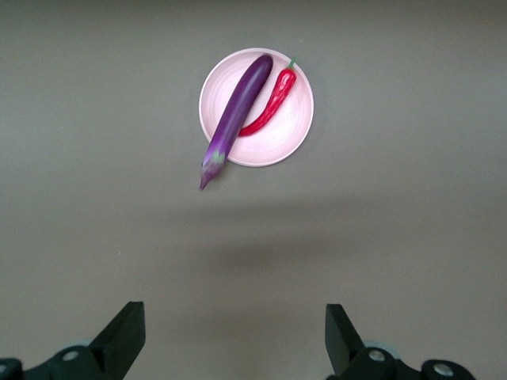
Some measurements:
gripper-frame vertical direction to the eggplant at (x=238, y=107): up
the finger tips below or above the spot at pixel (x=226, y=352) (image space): above
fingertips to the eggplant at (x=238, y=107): 396 millimeters
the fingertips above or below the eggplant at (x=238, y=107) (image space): below
